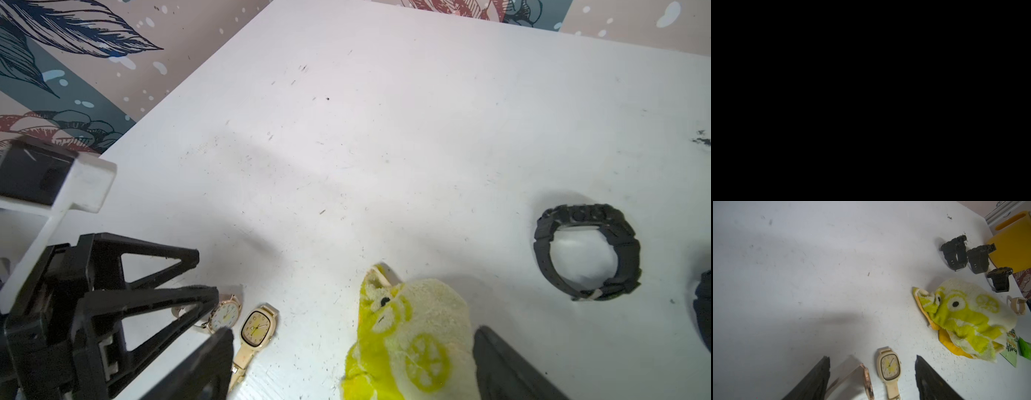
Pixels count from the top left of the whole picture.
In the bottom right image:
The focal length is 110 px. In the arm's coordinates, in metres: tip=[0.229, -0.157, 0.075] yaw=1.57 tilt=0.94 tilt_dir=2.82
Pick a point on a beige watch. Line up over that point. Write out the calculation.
Beige watch: at (889, 369)
Where the gripper would land: (853, 357)
Offset right in the picture ≈ 0.048 m
Offset up in the picture ≈ -0.014 m
Picture right, in the arm's axes = (cos(yaw), sin(yaw)) = (cos(1.57), sin(1.57)) = (0.001, 1.000)
Picture up, in the arm's axes = (-sin(yaw), cos(yaw)) = (-1.000, 0.001)
Move = offset right * picture right + offset up * picture up = 0.048 * (0.001, 1.000) + (-0.014) * (-1.000, 0.001) = (0.014, 0.048) m
Goal = tip + move = (0.229, -0.157) + (0.014, 0.048) = (0.243, -0.109) m
Length of the move = sqrt(0.014^2 + 0.048^2) = 0.050 m
Lined up before the move (within 0.02 m)? 0.050 >= 0.02, so no
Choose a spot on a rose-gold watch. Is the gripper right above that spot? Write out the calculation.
Rose-gold watch: at (866, 381)
Where the gripper would land: (853, 357)
Offset right in the picture ≈ 0.009 m
Offset up in the picture ≈ -0.021 m
Picture right, in the arm's axes = (cos(yaw), sin(yaw)) = (cos(1.57), sin(1.57)) = (0.001, 1.000)
Picture up, in the arm's axes = (-sin(yaw), cos(yaw)) = (-1.000, 0.001)
Move = offset right * picture right + offset up * picture up = 0.009 * (0.001, 1.000) + (-0.021) * (-1.000, 0.001) = (0.021, 0.009) m
Goal = tip + move = (0.229, -0.157) + (0.021, 0.009) = (0.250, -0.148) m
Length of the move = sqrt(0.021^2 + 0.009^2) = 0.023 m
Lined up (within 0.02 m)? 0.023 >= 0.02, so no
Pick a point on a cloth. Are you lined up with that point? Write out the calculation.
Cloth: at (967, 325)
Where the gripper would land: (853, 357)
Offset right in the picture ≈ 0.152 m
Offset up in the picture ≈ 0.038 m
Picture right, in the arm's axes = (cos(yaw), sin(yaw)) = (cos(1.57), sin(1.57)) = (0.001, 1.000)
Picture up, in the arm's axes = (-sin(yaw), cos(yaw)) = (-1.000, 0.001)
Move = offset right * picture right + offset up * picture up = 0.152 * (0.001, 1.000) + 0.038 * (-1.000, 0.001) = (-0.038, 0.152) m
Goal = tip + move = (0.229, -0.157) + (-0.038, 0.152) = (0.191, -0.005) m
Length of the move = sqrt((-0.038)^2 + 0.152^2) = 0.157 m
Lined up (within 0.02 m)? 0.157 >= 0.02, so no
